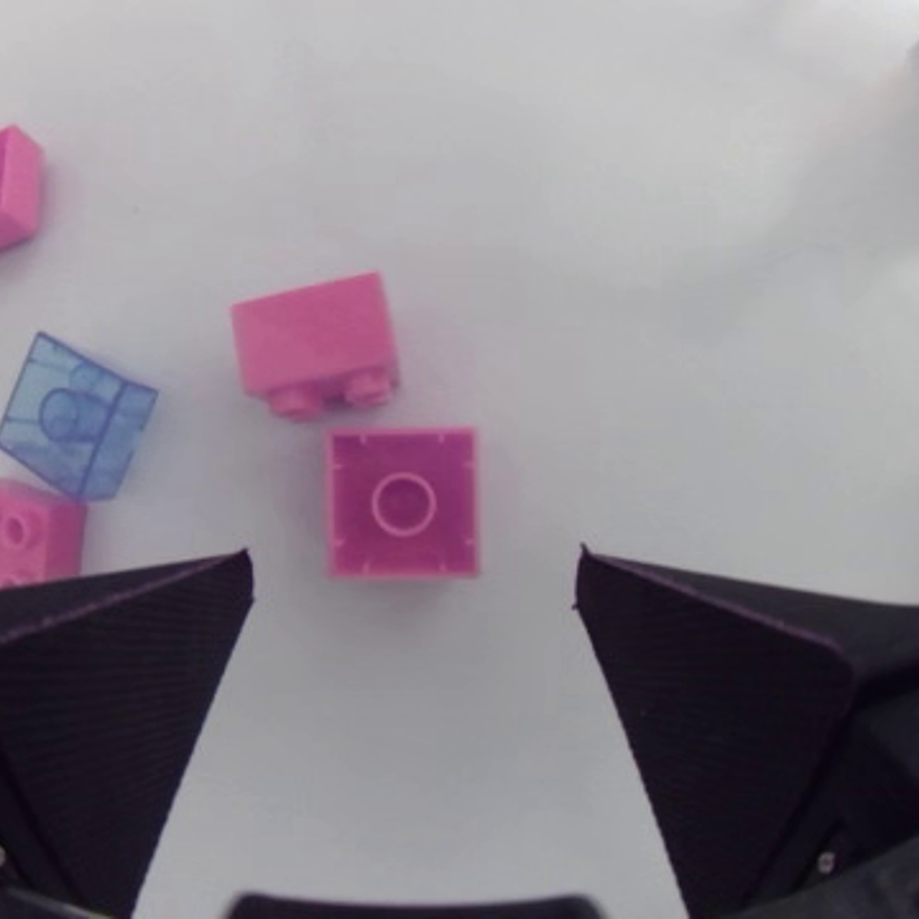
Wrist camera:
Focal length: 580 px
- the stud-up pink brick at (404, 501) measured width: 3.1 cm
- depth reading for the flat pink brick at (19, 532): 12.1 cm
- the stud-up pink brick at (404, 501) distance from lens: 12.2 cm
- the tipped pink brick at (317, 340) z-depth: 11.2 cm
